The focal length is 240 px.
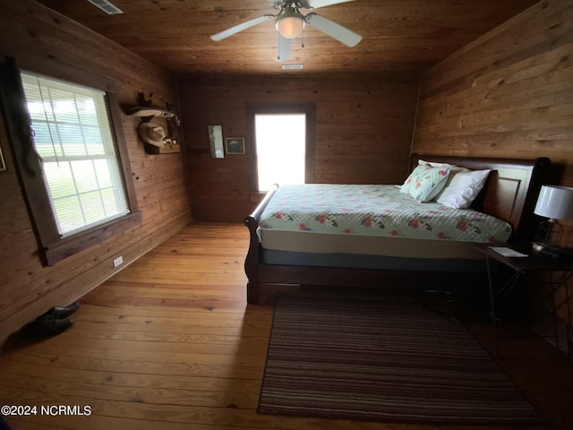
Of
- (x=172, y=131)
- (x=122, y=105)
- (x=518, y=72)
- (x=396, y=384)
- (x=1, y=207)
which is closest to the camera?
(x=396, y=384)

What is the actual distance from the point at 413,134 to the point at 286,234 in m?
3.11

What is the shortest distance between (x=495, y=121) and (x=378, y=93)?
1873 mm

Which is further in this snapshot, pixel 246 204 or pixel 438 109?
pixel 246 204

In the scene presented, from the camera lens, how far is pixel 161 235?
346 cm

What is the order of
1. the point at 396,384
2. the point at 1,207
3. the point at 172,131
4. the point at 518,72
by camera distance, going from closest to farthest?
the point at 396,384 < the point at 1,207 < the point at 518,72 < the point at 172,131

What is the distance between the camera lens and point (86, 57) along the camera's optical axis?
225 cm

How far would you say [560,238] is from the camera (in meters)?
1.66

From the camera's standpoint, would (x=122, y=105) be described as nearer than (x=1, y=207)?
No

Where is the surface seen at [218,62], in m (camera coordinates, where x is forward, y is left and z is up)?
(3.14, 0.89, 2.02)

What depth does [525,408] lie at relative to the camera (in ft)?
4.10

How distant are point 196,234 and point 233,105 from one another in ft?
7.11

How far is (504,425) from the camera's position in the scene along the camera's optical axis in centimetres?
117

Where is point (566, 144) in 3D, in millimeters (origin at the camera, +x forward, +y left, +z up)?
(1601, -1887, 474)

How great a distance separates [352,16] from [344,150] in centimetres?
206

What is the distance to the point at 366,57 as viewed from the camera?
2984mm

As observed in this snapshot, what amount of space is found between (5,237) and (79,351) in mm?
948

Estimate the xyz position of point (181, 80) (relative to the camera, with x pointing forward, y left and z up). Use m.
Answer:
(3.78, 1.67, 2.14)

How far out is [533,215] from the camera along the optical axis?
173 centimetres

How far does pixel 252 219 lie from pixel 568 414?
2106 mm

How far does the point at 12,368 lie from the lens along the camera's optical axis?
148 cm

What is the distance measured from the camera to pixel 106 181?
2523mm

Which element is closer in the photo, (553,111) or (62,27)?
(553,111)
